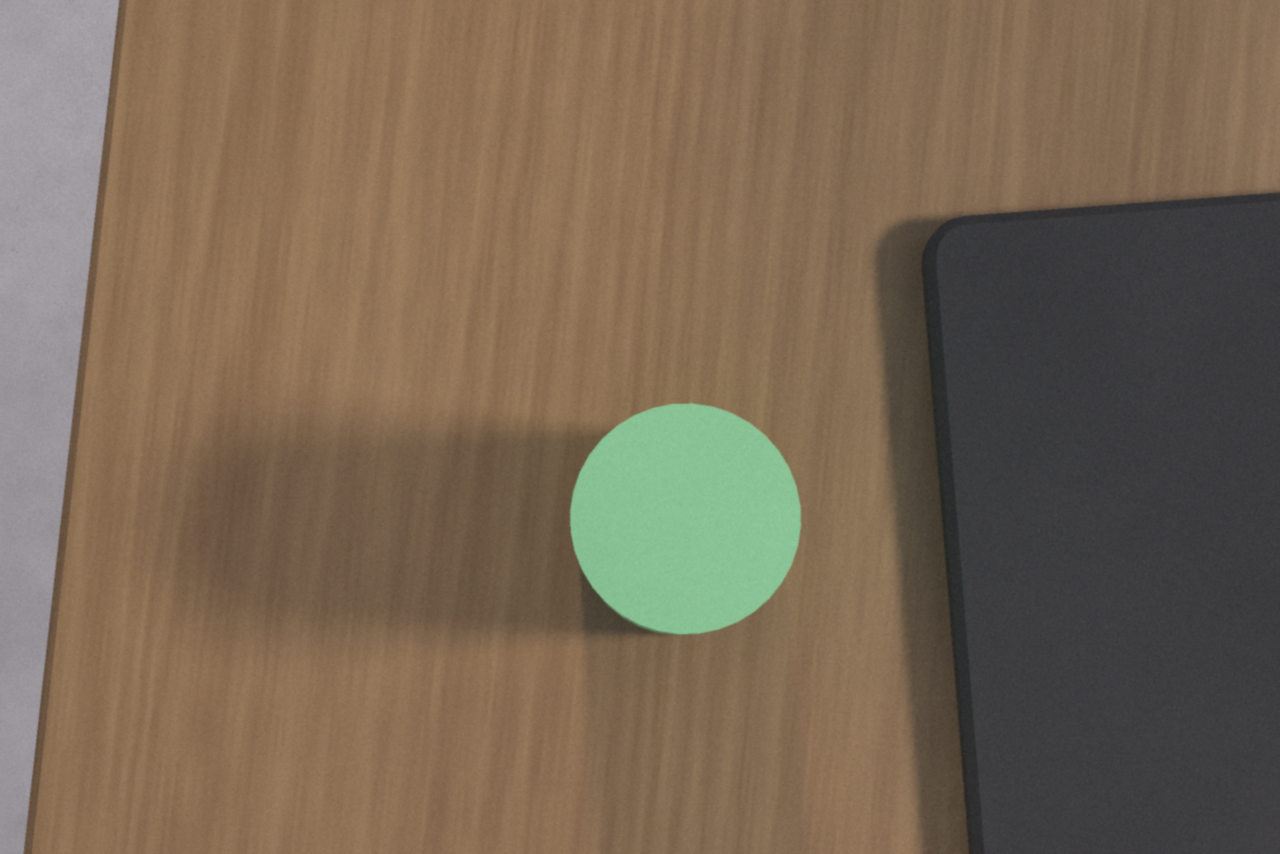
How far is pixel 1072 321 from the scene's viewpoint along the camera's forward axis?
24.44 inches

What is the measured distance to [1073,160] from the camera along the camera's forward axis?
25.00 inches

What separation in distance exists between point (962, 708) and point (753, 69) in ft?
0.44

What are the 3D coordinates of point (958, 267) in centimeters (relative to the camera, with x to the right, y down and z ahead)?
(6.2, -3.1, 62.1)

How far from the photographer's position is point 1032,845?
614 mm

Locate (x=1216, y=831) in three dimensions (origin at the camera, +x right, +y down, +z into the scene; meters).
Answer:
(0.111, 0.078, 0.614)

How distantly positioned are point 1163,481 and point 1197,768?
5.6 centimetres

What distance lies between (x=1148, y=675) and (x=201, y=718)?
0.609 ft

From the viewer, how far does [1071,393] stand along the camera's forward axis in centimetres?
62.0

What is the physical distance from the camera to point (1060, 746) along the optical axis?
61.5cm

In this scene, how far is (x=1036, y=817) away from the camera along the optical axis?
2.015ft

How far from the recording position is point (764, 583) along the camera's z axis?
554mm

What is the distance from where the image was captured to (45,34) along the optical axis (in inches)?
52.70

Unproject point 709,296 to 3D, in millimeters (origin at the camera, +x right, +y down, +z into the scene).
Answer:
(14, -26, 633)

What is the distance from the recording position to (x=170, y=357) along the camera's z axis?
2.074 feet

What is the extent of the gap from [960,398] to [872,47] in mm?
74

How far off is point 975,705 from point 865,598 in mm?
31

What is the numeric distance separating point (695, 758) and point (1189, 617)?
10.0 centimetres
